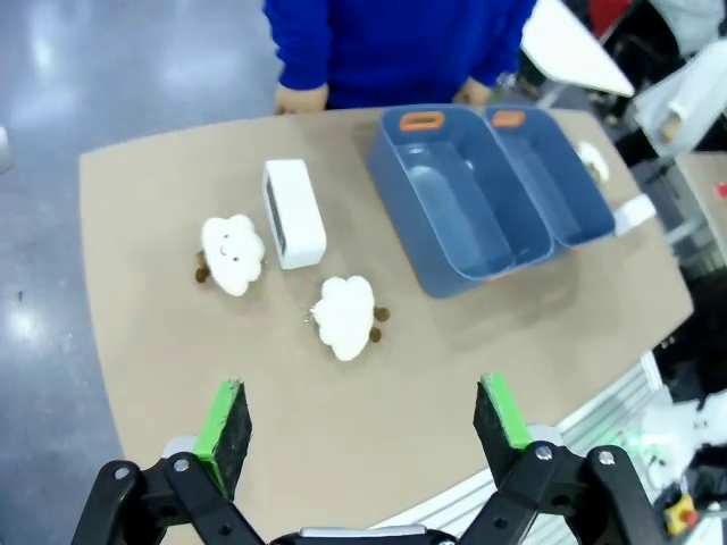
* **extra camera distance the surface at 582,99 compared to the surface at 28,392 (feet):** 5
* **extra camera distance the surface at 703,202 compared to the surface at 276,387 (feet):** 3
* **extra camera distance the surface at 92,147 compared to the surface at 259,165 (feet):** 3
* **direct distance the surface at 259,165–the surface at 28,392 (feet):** 4
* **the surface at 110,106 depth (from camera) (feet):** 5
